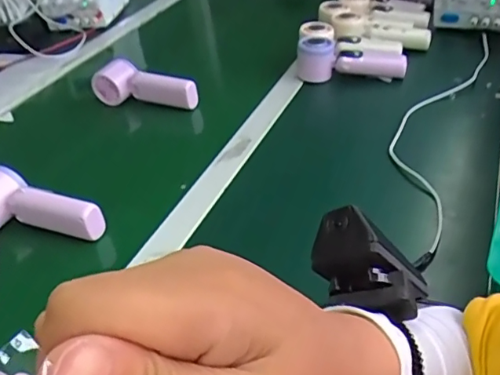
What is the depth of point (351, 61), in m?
0.814
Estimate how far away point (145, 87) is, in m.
0.795
